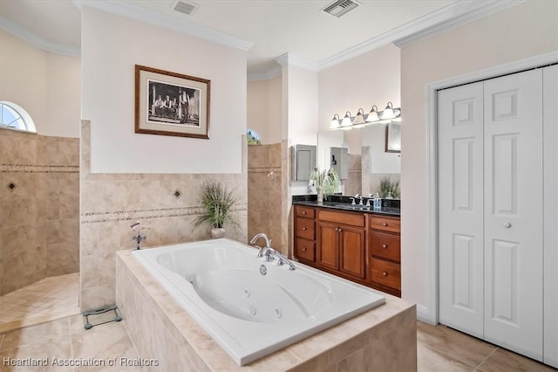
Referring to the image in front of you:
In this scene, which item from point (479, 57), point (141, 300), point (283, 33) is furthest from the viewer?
point (283, 33)

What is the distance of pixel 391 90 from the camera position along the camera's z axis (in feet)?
11.8

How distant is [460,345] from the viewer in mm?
2287

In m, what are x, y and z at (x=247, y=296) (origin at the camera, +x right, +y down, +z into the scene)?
(-0.25, 0.88, 2.48)

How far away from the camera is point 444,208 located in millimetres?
2598

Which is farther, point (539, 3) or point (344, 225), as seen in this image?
point (344, 225)

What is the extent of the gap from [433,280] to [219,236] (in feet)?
6.90

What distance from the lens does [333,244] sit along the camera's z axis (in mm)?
3607

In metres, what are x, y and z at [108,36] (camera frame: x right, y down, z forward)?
(-1.56, -1.37, 2.87)

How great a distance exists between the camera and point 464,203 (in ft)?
8.10

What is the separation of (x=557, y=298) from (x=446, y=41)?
2.02 m

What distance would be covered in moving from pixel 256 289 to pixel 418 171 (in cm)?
169

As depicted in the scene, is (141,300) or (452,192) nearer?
(141,300)

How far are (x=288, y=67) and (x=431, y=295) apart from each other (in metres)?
3.13

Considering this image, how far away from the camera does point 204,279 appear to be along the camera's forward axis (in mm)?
2846

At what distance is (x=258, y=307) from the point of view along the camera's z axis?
2334 millimetres

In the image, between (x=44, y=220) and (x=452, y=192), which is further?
(x=44, y=220)

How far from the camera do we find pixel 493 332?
2.29 metres

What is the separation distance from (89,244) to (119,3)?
220 cm

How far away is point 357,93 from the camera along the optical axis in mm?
3969

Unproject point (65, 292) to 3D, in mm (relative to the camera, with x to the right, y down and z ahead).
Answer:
(-2189, 1097, 3207)

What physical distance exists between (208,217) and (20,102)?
2.33m

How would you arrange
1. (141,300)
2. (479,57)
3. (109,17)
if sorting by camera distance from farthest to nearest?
(109,17) → (479,57) → (141,300)
